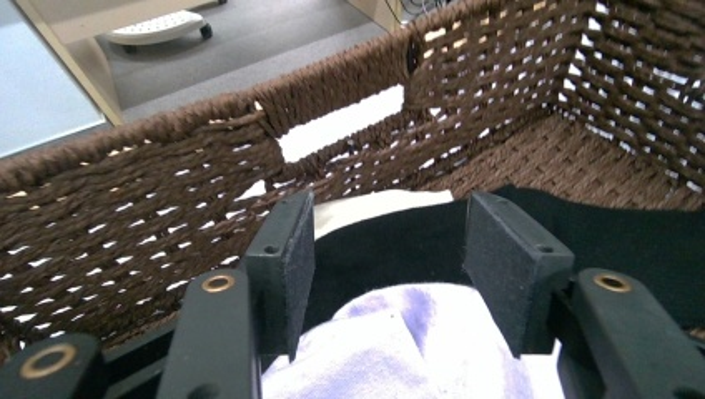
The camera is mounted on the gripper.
black cloth pixel:
(399,245)
sensor-to-lavender cloth seen at (391,349) distance:
14.7 centimeters
range to pixel (384,70):
18.3 centimeters
